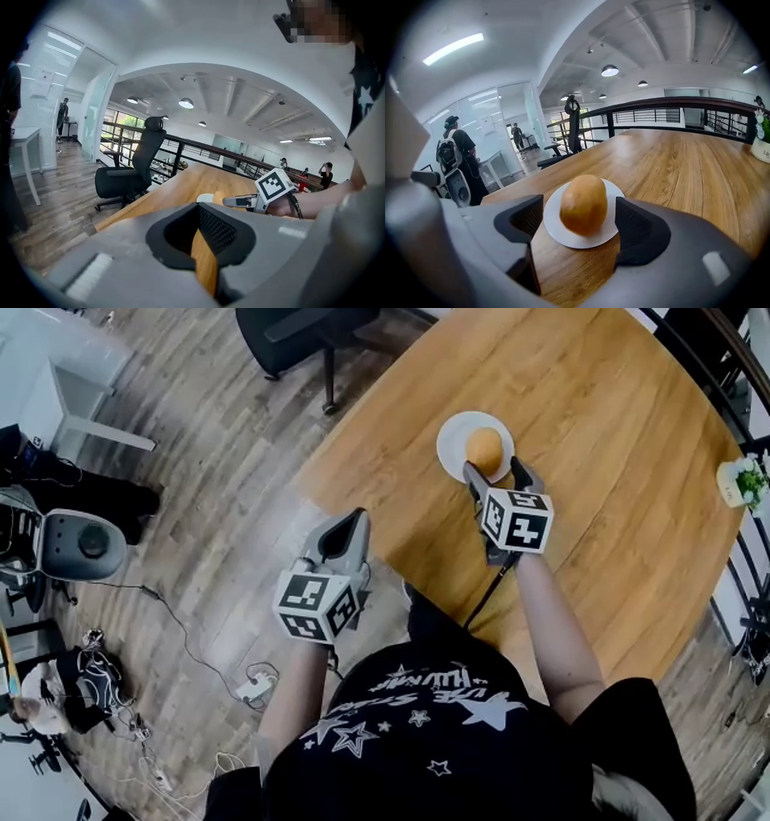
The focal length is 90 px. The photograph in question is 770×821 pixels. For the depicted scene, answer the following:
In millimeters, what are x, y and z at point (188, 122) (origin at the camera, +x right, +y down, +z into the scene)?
(-401, -2467, 6395)

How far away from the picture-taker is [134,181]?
77.8cm

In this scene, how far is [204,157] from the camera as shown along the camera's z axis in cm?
660.9

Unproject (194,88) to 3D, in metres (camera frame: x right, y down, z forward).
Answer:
(0.024, -3.031, 3.575)

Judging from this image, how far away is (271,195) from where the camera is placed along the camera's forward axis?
16.6 cm

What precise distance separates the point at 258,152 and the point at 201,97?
5302 millimetres

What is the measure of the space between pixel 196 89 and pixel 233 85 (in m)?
1.635

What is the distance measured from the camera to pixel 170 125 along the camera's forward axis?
671.7 centimetres

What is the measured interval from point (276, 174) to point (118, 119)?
708.5 cm

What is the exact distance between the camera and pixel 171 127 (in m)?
6.710

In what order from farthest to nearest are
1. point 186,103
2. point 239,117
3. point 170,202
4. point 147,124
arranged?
point 239,117 > point 186,103 > point 147,124 > point 170,202

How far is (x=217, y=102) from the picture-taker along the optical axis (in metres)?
4.373

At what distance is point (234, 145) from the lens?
21.399 feet

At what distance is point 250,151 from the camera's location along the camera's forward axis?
6073mm

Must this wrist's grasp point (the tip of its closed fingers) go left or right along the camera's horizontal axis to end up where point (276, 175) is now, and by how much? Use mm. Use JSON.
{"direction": "right", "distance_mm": 199}

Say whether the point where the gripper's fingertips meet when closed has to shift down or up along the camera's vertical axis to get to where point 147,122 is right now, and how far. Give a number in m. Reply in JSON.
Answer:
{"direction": "up", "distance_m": 0.432}

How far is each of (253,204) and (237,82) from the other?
3.566 m

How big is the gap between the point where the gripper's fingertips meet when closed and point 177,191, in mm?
310

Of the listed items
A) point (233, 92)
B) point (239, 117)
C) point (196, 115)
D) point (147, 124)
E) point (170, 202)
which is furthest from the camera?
point (196, 115)

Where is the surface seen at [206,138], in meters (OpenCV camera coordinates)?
(0.937, -1.203, 6.367)

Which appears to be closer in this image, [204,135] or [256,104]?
[256,104]

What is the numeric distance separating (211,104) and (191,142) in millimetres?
4647

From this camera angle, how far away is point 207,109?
5.273 m

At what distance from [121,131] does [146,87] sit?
4064 millimetres

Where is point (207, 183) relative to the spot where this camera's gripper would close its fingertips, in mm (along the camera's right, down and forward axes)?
(83, 127, 449)

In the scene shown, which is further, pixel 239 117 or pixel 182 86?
pixel 239 117

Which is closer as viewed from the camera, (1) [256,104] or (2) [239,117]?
(1) [256,104]
